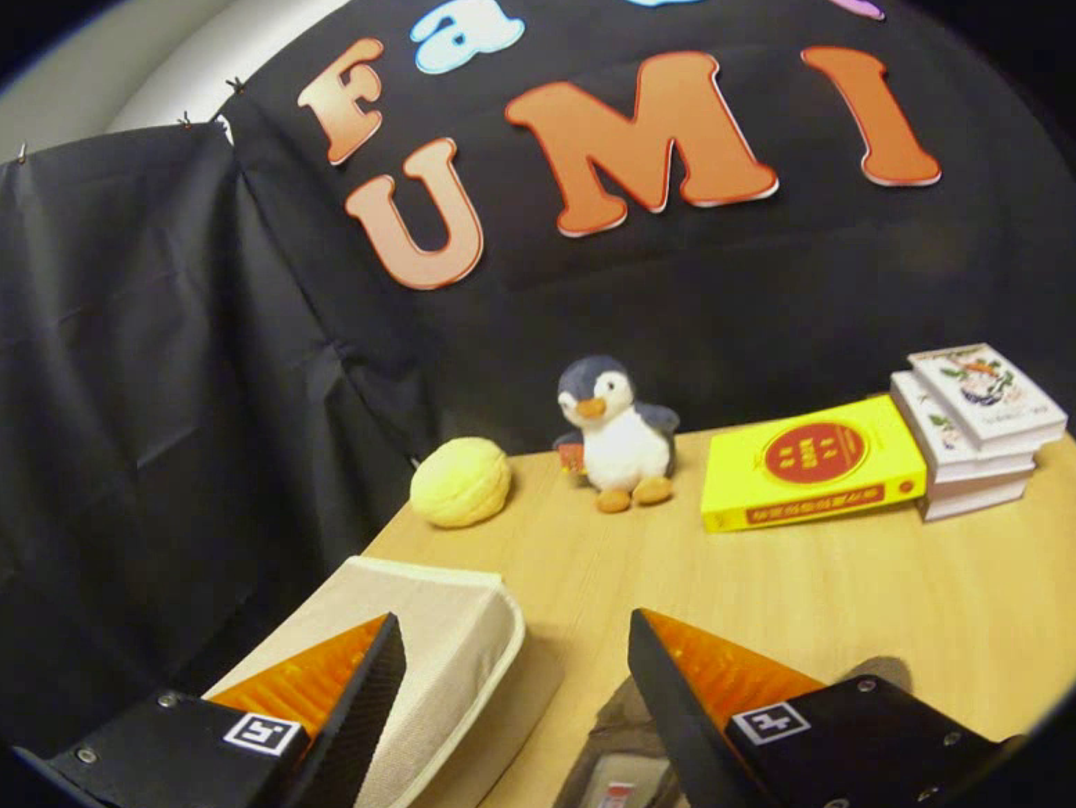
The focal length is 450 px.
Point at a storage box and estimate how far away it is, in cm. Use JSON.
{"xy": [447, 636], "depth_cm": 27.2}
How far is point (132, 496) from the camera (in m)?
0.633
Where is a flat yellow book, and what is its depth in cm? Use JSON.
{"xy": [812, 459], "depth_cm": 44.7}
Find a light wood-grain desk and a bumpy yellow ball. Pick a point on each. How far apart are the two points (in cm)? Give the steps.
Light wood-grain desk: pixel (862, 581), depth ≈ 32.2 cm
Bumpy yellow ball: pixel (461, 481), depth ≈ 65.6 cm
Gap across the image ≈ 42.1 cm
Depth gap = 65.6 - 32.2 = 33.4 cm
Straight-line distance = sqrt(gap across the image^2 + depth gap^2) = sqrt(42.1^2 + 33.4^2) = 53.7 cm
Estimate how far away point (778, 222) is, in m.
0.522
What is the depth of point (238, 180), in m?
0.859
